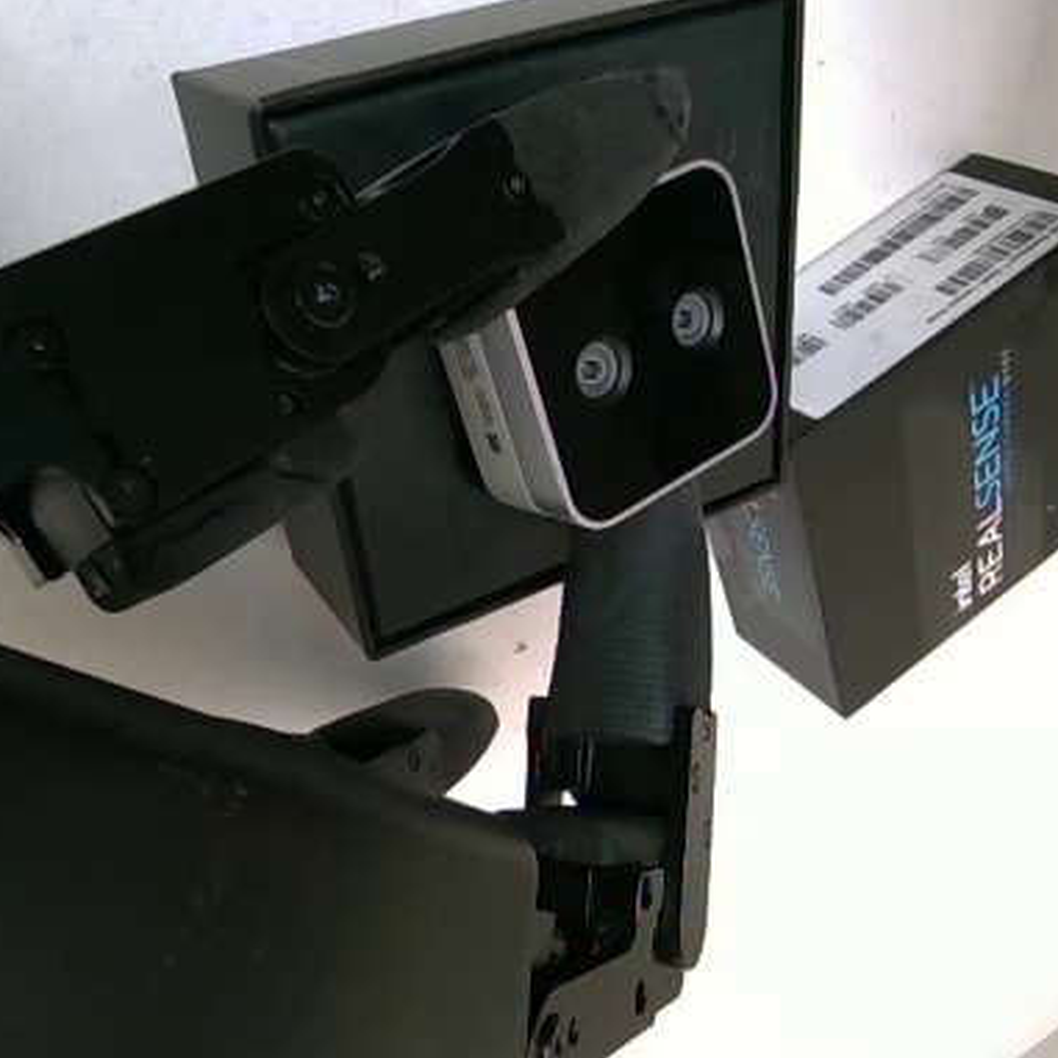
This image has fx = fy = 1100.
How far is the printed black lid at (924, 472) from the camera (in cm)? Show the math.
Physical span: about 12.6 cm
Opposite edges: (839, 711), (1034, 170)
Span in the image = sqrt((1034 - 839)^2 + (711 - 170)^2) = 575 px
Depth = focal length * physical span / span in the image = 1100 * 12.6 / 575 = 24.1 cm
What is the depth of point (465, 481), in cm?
16.9
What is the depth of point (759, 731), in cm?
31.6
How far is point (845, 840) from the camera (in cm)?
37.7
